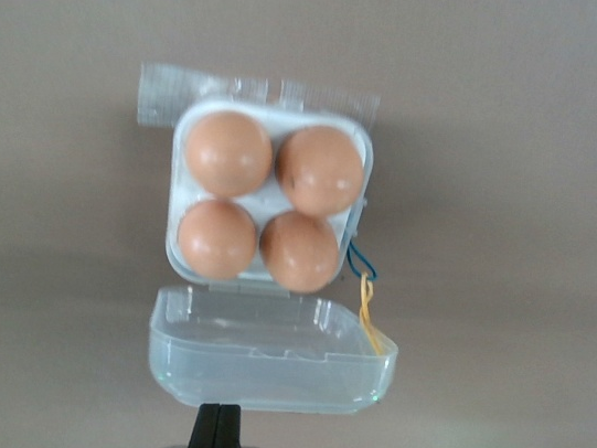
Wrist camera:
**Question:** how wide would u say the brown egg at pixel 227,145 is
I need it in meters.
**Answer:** 0.041 m

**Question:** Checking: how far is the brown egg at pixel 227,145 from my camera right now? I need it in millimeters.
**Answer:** 194 mm

